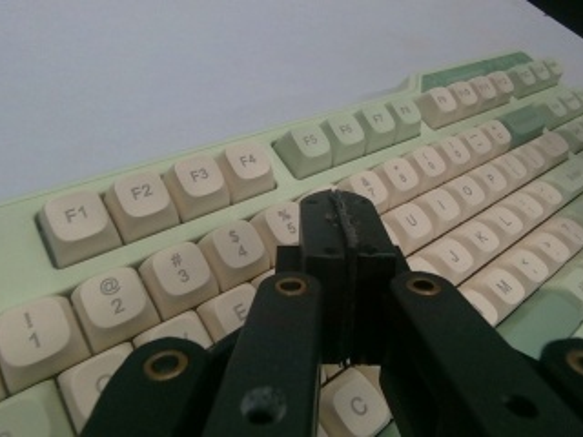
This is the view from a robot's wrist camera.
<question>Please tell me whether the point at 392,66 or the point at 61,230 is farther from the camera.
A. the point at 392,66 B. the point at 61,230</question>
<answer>A</answer>
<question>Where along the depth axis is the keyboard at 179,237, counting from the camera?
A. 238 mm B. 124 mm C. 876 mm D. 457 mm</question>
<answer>B</answer>
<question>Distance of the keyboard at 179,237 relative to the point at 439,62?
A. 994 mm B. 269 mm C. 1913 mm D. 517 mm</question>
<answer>B</answer>
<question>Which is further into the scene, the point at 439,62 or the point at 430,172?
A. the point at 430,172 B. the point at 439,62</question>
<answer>B</answer>
